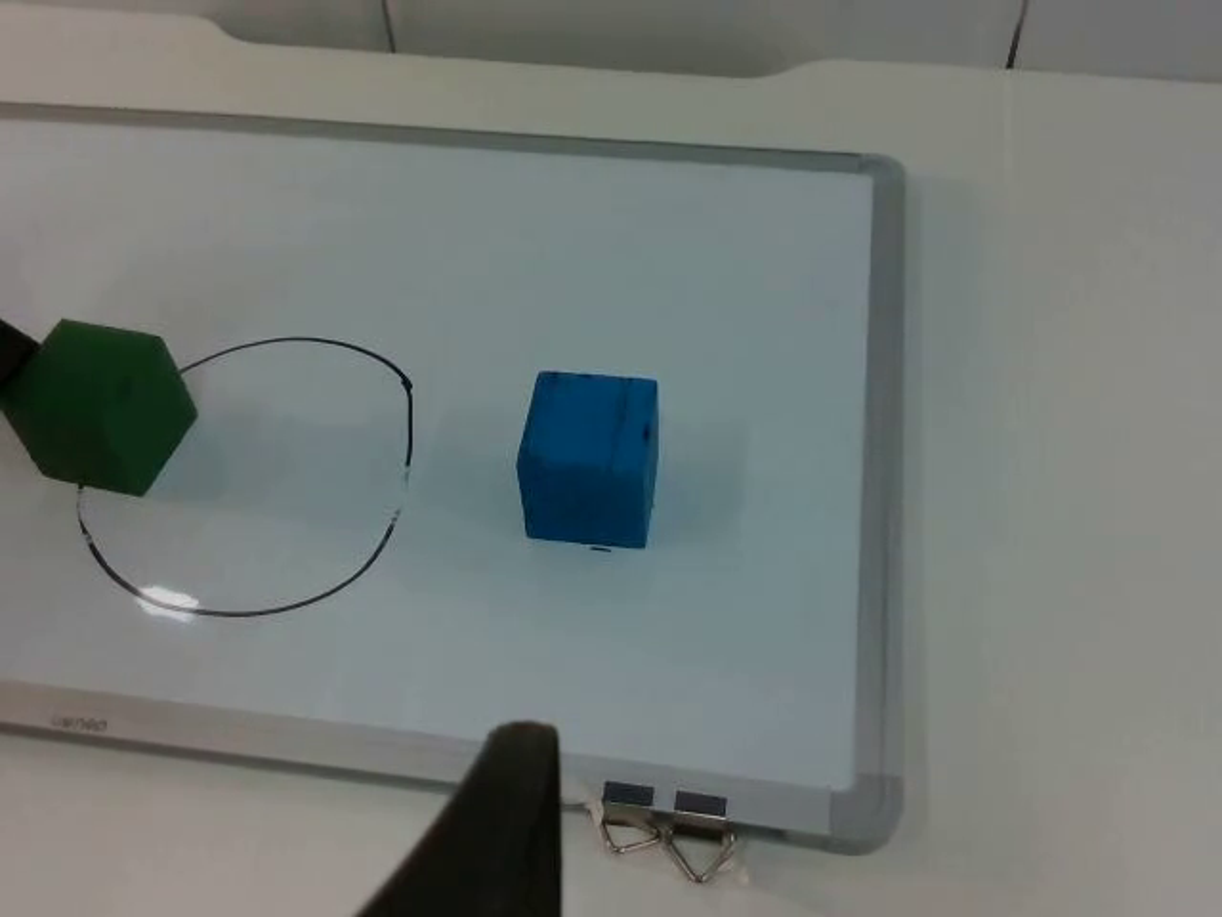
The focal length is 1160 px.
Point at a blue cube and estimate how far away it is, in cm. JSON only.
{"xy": [590, 461], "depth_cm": 43.5}
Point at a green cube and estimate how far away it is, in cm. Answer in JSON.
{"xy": [100, 407], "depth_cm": 45.9}
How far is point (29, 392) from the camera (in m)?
0.463
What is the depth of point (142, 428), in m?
0.484
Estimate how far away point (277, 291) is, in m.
0.585
